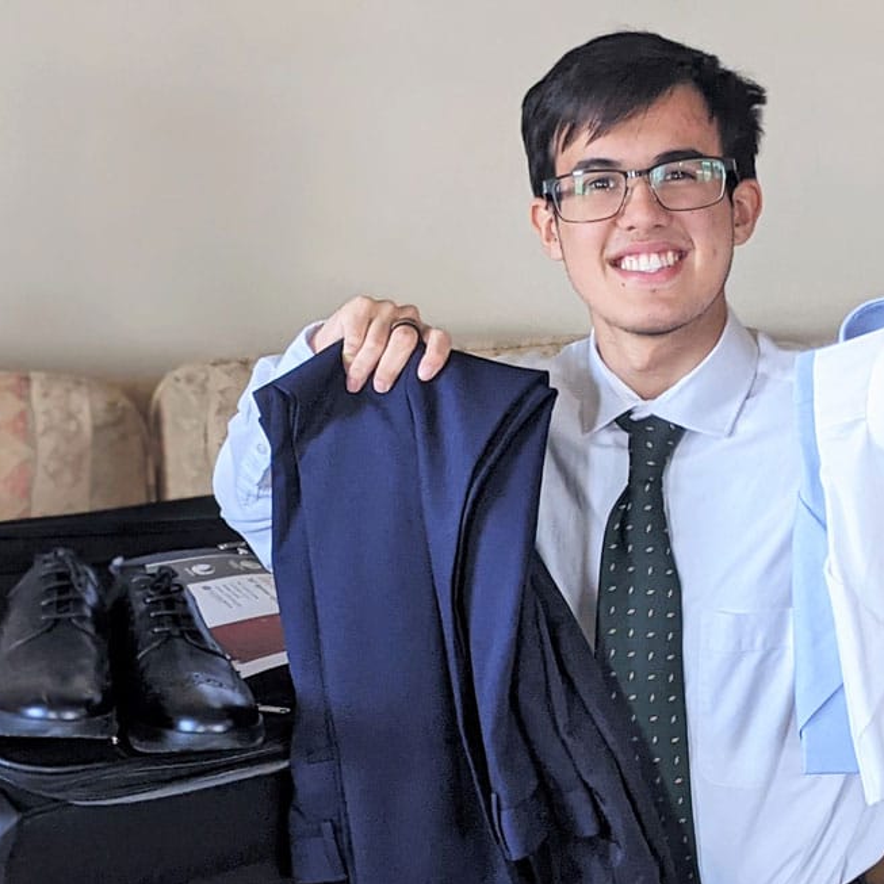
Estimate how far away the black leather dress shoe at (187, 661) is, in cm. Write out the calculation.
Edges: (169, 566), (169, 753)
Actual size across the line of sight ≈ 15.3 cm
Size in the image = 753 - 566 = 187 px
Focal length ≈ 1340 px
Depth = focal length × actual size / size in the image = 1340 × 15.3 / 187 = 109.6 cm
